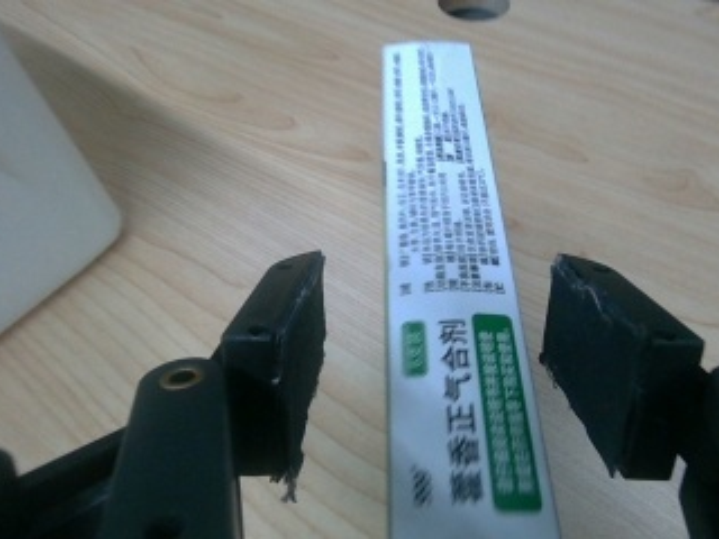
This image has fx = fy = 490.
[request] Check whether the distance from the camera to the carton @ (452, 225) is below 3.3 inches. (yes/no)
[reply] No
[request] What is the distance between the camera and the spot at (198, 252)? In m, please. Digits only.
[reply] 0.228
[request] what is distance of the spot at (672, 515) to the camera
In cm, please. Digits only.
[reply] 15.4
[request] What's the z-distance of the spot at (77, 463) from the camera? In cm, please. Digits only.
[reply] 6.6
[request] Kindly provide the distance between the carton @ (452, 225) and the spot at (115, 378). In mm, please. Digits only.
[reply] 148
